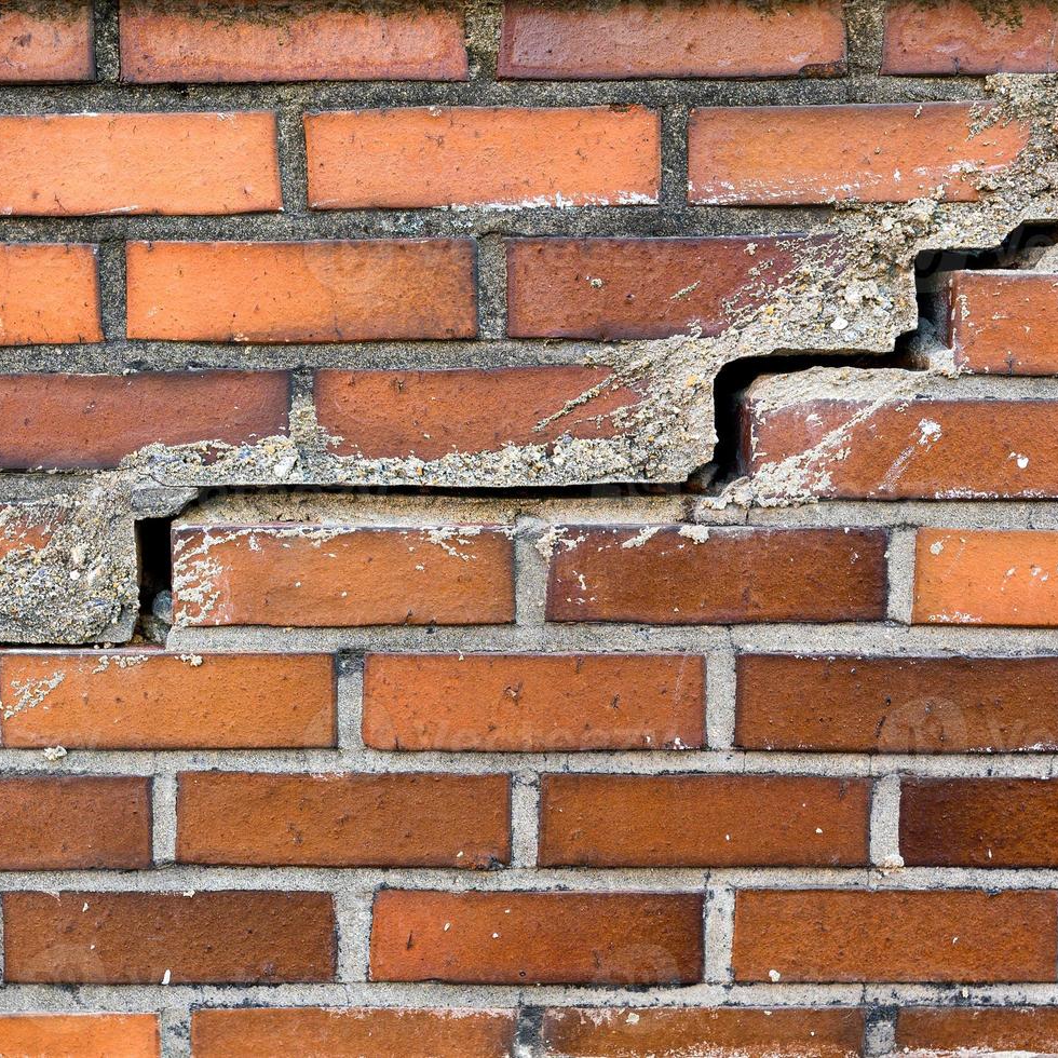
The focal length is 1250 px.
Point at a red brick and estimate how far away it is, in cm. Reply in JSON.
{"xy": [483, 157], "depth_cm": 77.5}
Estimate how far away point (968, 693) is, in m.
0.791
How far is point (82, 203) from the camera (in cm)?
77.6
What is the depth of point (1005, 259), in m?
0.808
